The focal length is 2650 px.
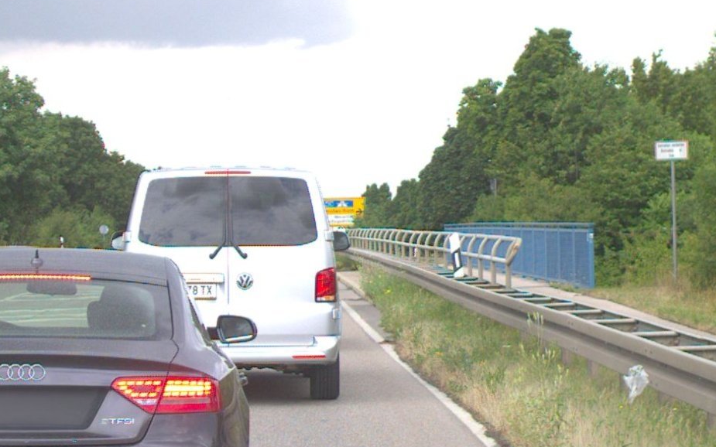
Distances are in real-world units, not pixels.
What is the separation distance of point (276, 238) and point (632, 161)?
58.8 metres

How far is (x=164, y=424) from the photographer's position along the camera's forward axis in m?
10.2

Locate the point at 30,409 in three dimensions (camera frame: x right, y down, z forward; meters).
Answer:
(-1.28, 0.72, 10.32)

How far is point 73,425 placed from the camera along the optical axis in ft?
33.5

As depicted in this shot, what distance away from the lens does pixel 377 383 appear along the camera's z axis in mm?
24606

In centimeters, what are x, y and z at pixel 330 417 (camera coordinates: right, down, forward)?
(-20, 147, 2028)

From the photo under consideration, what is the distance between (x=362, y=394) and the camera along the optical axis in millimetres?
22630

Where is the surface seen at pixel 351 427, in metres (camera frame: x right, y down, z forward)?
(-0.05, 1.49, 19.53)

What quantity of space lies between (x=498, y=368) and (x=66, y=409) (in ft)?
42.4

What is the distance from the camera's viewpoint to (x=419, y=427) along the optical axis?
19491mm

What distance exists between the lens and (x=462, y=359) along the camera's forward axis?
2571 cm

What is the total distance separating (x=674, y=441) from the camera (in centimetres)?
1510

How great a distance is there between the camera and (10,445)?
10175mm

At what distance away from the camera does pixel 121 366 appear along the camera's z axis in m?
10.2
